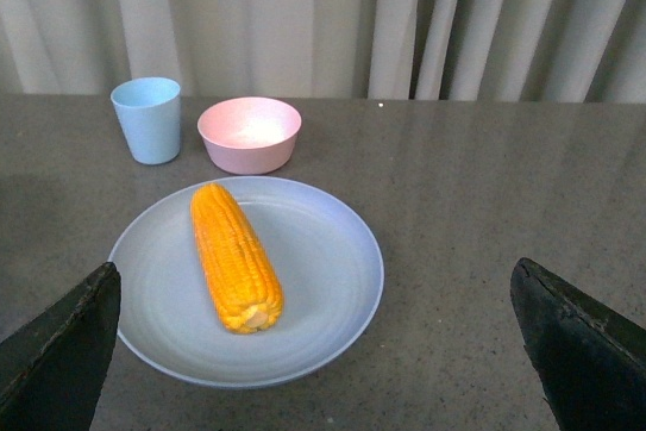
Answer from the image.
(1) Determine the physical width of the corn. A rough figure will do.
Solution: 5 cm
(2) Using depth, how far is the plate @ (324, 251) from the corn @ (242, 280)? A rough figure will do.
Solution: 11 cm
(3) Depth check: which is nearer the camera, the plate or the corn?
Solution: the corn
